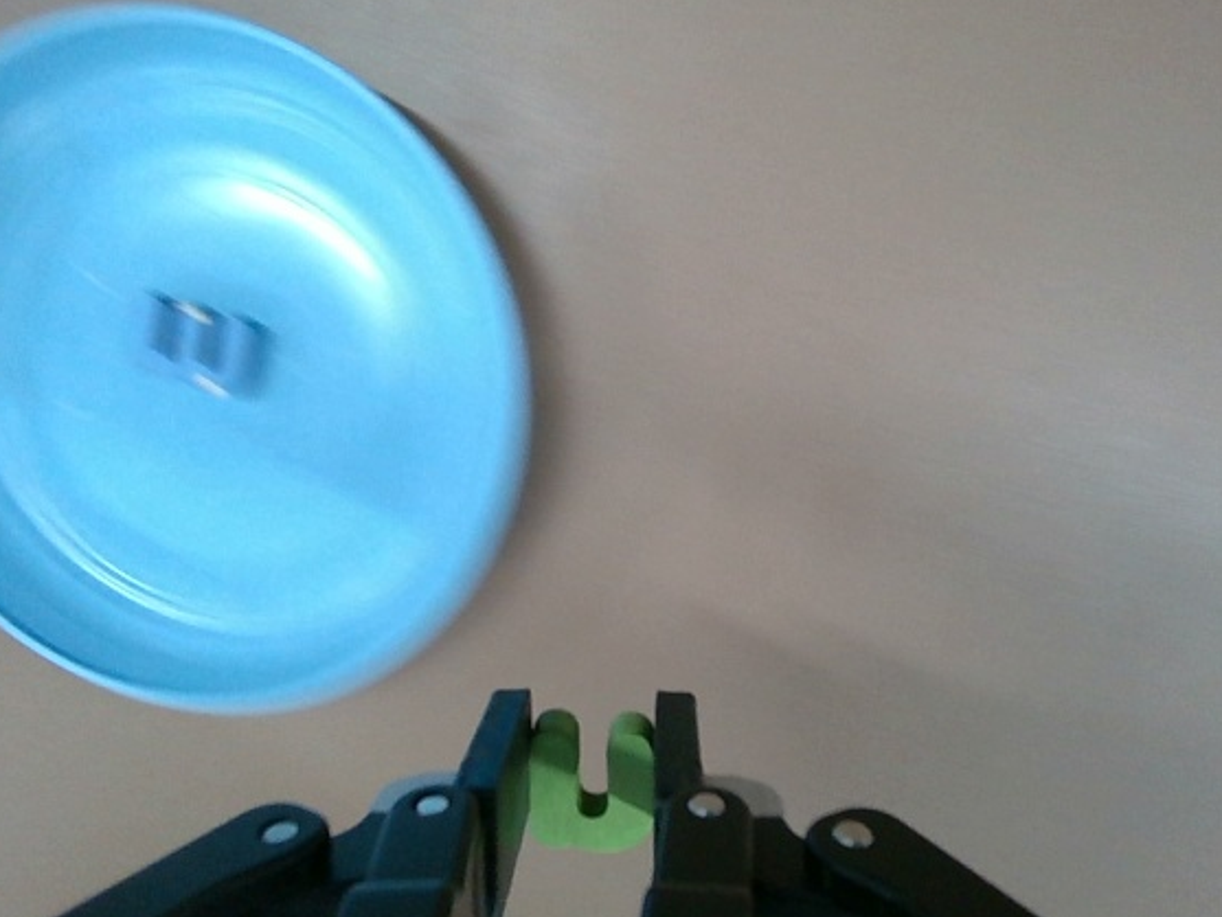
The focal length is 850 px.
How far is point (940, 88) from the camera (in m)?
0.23
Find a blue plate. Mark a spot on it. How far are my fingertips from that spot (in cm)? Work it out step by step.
Where the fingertips would meet: at (589, 771), depth ≈ 16.4 cm
Blue plate: at (233, 376), depth ≈ 25.7 cm
Ahead = object depth − fingertip depth = 25.7 − 16.4 = 9.3 cm
Right of the fingertips ≈ -11.4 cm
Down from the fingertips ≈ -8.5 cm
Distance = √(ahead² + right² + down²) = √(9.3² + (-11.4)² + (-8.5)²) = 17.0 cm
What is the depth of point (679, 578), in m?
0.26
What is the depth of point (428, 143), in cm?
24.5
